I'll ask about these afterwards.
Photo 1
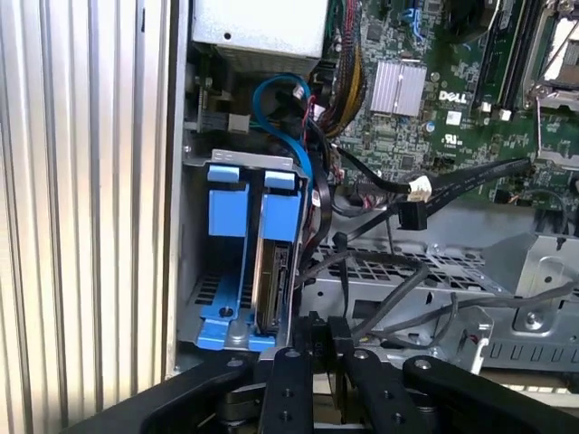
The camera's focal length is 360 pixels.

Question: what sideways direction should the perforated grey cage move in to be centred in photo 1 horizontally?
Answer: Left

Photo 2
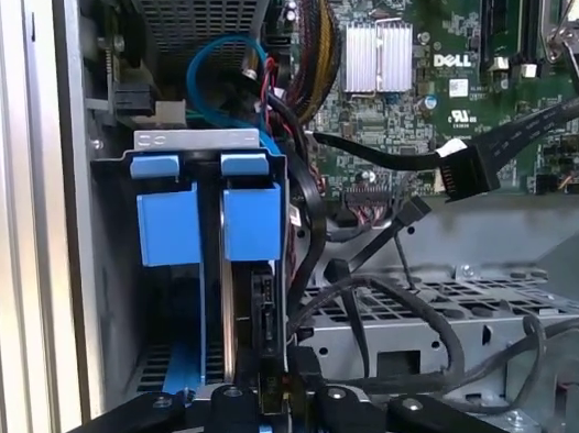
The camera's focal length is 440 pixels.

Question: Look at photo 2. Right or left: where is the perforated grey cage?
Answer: Left

